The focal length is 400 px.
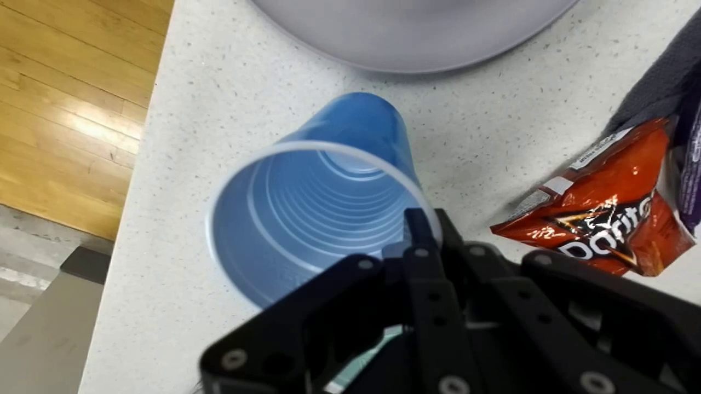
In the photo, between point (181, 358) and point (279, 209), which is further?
point (181, 358)

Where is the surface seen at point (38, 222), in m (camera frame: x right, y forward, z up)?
(-1.121, 1.421, -0.107)

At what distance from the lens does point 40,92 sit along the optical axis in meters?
1.17

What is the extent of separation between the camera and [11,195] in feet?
4.46

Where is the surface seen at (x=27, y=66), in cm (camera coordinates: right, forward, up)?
(-92.4, 112.9, 35.6)

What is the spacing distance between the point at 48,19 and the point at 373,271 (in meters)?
1.34

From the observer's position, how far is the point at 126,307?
414 millimetres

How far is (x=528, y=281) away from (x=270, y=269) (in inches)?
4.85

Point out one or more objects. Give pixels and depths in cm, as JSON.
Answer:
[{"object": "counter", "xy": [189, 132], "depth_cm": 30.4}]

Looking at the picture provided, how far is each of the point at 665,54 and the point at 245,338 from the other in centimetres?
32.0

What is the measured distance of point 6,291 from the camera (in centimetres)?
160.8

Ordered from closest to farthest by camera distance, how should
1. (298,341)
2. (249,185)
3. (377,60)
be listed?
(298,341), (249,185), (377,60)

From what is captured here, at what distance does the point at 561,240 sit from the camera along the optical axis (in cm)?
27.9

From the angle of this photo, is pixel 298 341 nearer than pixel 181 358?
Yes

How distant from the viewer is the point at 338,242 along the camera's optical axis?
215mm

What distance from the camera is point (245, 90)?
0.29 m

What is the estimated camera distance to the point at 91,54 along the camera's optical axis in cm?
111.3

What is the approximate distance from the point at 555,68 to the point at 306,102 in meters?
0.18
